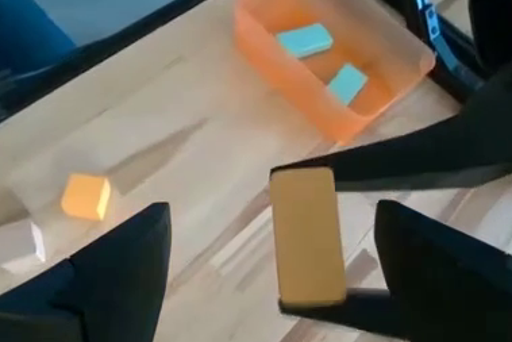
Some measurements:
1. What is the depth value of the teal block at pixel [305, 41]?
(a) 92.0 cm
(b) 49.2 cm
(b) 49.2 cm
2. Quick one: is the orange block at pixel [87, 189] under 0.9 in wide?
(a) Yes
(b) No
(b) No
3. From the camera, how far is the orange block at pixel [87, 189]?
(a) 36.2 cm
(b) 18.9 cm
(a) 36.2 cm
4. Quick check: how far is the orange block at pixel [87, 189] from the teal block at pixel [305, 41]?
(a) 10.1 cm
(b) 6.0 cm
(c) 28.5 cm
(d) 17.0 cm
(c) 28.5 cm
